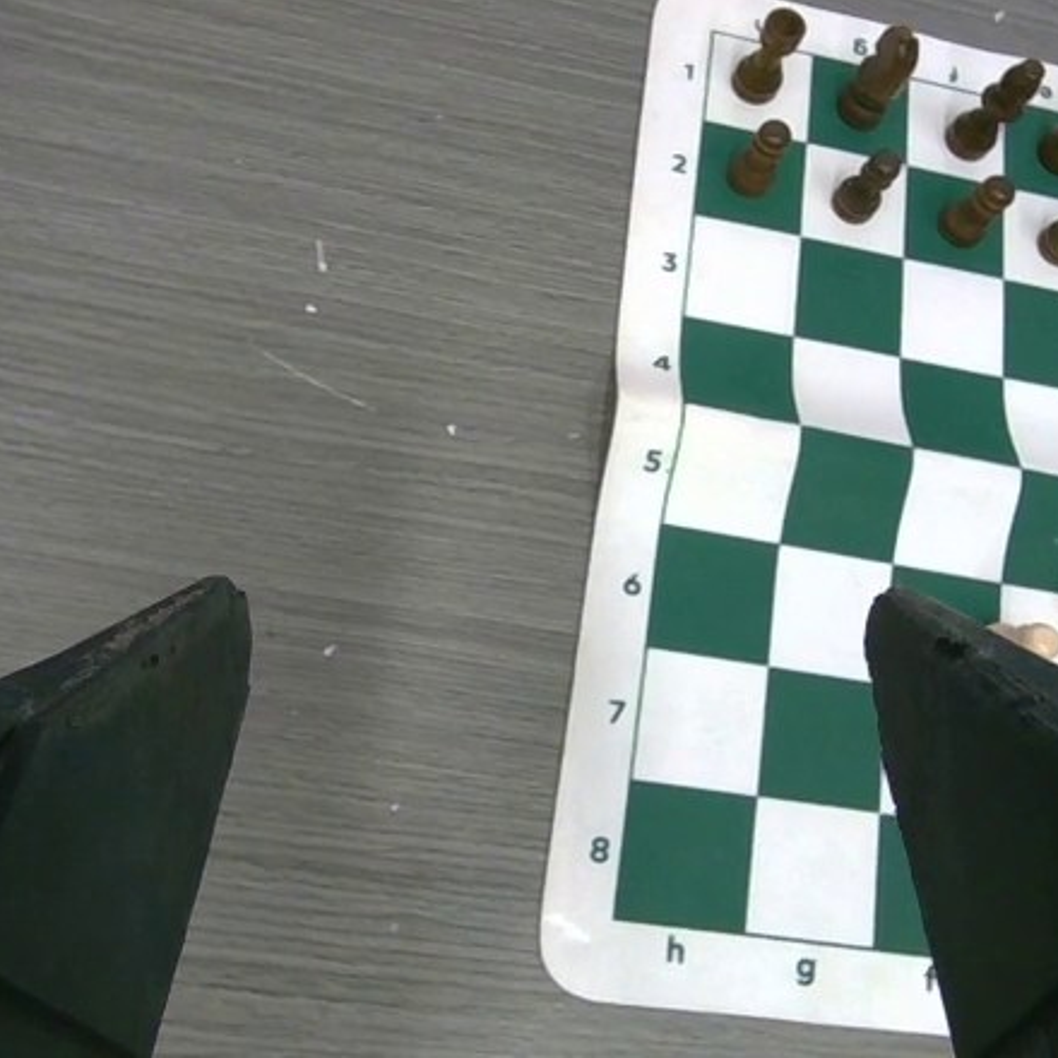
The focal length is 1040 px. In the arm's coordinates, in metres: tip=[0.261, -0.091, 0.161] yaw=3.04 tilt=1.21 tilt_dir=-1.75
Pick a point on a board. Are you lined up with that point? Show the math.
Board: pixel (914, 409)
Spot straight below the gripper: (454, 722)
Gap right in the picture ≈ 0.142 m
Gap up in the picture ≈ 0.100 m
Picture right, in the arm's axes = (cos(yaw), sin(yaw)) = (cos(3.04), sin(3.04)) = (-0.995, 0.101)
Picture up, in the arm's axes = (-sin(yaw), cos(yaw)) = (-0.101, -0.995)
Move = gap right × picture right + gap up × picture up = 0.142 × (-0.995, 0.101) + 0.100 × (-0.101, -0.995) = (-0.151, -0.085) m
New position = tip + move = (0.261, -0.091) + (-0.151, -0.085) = (0.110, -0.176) m
Distance to move = √((-0.151)² + (-0.085)²) = 0.173 m
Lined up (within 0.02 m)? 0.173 ≥ 0.02, so no
